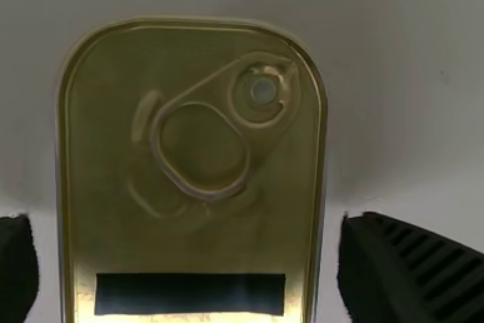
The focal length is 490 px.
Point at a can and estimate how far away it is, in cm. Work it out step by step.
Location: (193, 118)
Opposite edges: (60, 239), (319, 239)
Span in pixels = 319 - 60 = 259 px
Physical span: about 5.8 cm
Distance = focal length * physical span / span in pixels = 490 * 5.8 / 259 = 11.0 cm
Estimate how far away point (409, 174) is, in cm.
15.3
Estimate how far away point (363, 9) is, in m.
0.14
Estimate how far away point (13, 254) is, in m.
0.11
